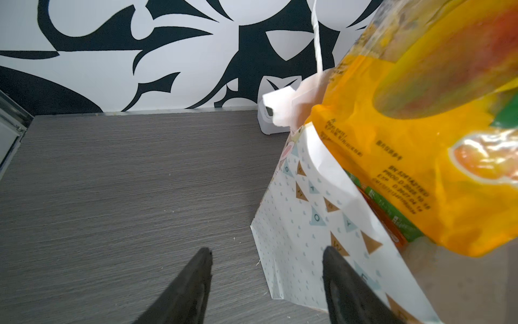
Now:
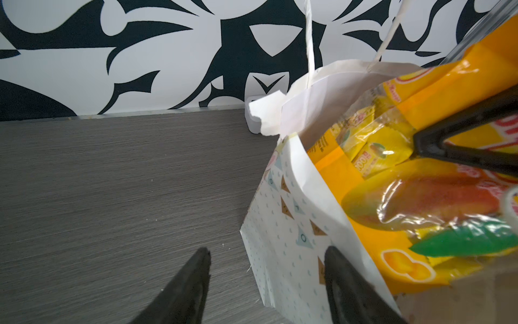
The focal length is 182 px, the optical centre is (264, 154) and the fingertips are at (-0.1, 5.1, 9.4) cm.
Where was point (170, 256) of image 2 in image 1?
[185, 246]
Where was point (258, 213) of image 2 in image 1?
[272, 203]
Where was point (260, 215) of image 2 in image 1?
[273, 204]
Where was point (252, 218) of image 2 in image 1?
[265, 210]
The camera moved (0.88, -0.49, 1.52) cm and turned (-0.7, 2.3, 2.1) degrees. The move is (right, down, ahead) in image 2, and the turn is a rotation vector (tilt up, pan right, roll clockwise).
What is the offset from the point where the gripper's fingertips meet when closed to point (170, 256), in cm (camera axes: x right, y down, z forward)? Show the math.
In image 1: (185, 246)
Lens distortion: small
Without the rotation = (185, 246) rotated by (0.7, -2.3, -2.1) degrees = (180, 248)
Shift in x = 180 - 170 = 10 px
Pixels from centre = 180 - 264 = -84 px
Depth = (focal length × move right - pixels from centre × move ahead) / shift = (182 × 0.88 - (-84) × 1.52) / 10 = (160.16 - (-127.68)) / 10 = 287.84 / 10 = 28.8 cm
Right of the camera ≈ -15.1 cm
Down from the camera ≈ 15.2 cm
Offset = (right, down, depth) - fingertips = (-15.1, 15.2, 28.8) - (-0.1, 5.1, 9.4) = (-15.0, 10.1, 19.4) cm
Between the fingers? no
